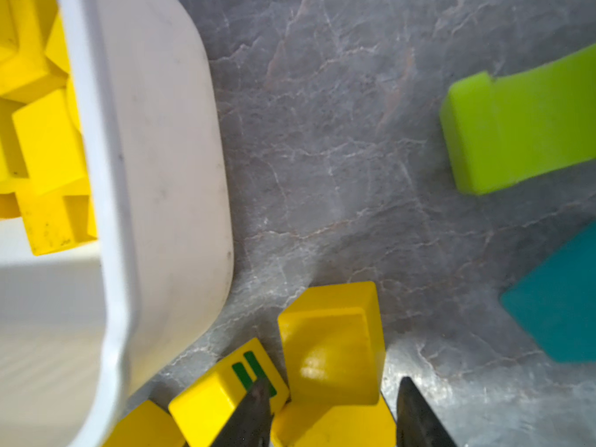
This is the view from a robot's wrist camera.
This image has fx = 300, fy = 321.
Q1. I want to know how far pixel (103,231) is from the camera. Tell me briefly.
A1. Maybe 0.069 m.

Q2. Which one's further back, pixel (242,22) or pixel (573,148)? Tell me briefly.
A2. Farther: pixel (242,22)

Q3. Is the yellow block at (331,337) out past 0.2 m from the camera? Answer yes or no.
A3. no

Q4. Compute the depth of pixel (198,396) in camera coordinates. Tell me briefly.
A4. The camera is 0.113 m from pixel (198,396).

Q5. Give an estimate of the distance between the yellow block at (331,337) and pixel (573,148). Tell me briefly.
A5. 0.088 m

